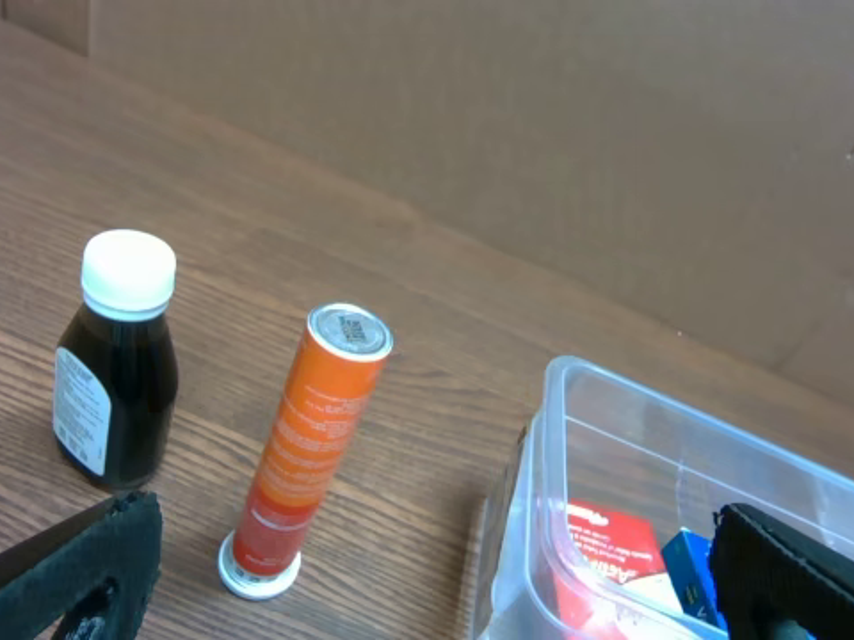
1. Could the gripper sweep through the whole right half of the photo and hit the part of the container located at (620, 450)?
Yes.
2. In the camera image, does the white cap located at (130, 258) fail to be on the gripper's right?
Yes.
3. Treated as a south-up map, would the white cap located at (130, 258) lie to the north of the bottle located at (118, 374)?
No.
